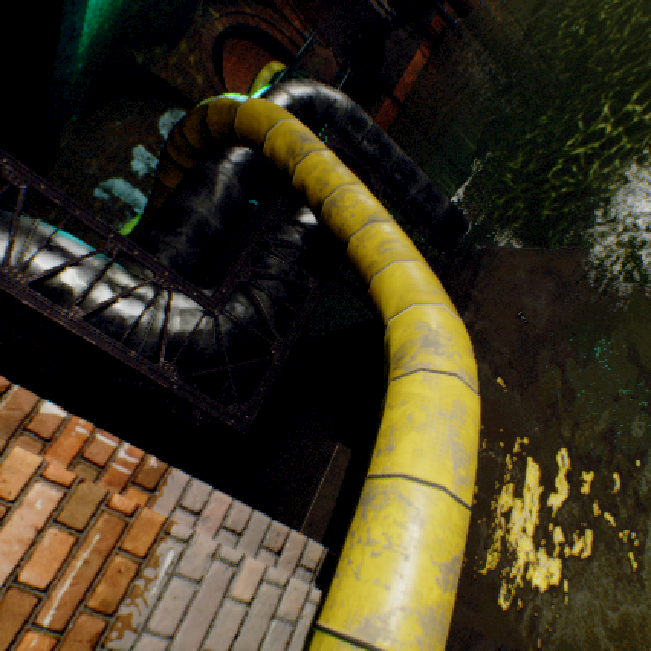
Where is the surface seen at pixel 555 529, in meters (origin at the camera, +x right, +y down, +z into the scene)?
(1.03, 0.91, 2.10)

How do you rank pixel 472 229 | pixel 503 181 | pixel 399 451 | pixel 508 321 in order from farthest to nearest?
1. pixel 503 181
2. pixel 472 229
3. pixel 508 321
4. pixel 399 451

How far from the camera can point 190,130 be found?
4778 mm

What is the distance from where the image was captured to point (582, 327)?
2.64m

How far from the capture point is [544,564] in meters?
2.04

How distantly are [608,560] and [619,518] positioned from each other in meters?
0.17

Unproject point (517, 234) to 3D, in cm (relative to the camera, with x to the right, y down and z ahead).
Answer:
(527, -247, 1312)

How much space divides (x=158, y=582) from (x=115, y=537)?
0.61 ft

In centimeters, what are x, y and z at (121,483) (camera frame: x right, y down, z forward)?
(-68, 54, 168)

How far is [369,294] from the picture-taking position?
2812 mm

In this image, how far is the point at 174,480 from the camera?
1.77 m

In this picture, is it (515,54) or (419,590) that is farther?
(515,54)

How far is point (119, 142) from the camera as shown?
12.5m

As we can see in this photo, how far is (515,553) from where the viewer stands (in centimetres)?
215

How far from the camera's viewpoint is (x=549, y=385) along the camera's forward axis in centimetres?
256

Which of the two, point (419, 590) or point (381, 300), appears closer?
point (419, 590)

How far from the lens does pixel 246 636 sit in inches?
59.8

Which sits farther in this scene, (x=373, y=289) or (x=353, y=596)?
(x=373, y=289)

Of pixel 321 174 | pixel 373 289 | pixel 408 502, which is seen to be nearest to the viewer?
pixel 408 502

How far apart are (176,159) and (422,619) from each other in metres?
4.96

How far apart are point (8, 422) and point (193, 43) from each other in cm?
1406

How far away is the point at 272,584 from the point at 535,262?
8.25 ft

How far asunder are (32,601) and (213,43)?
1614cm
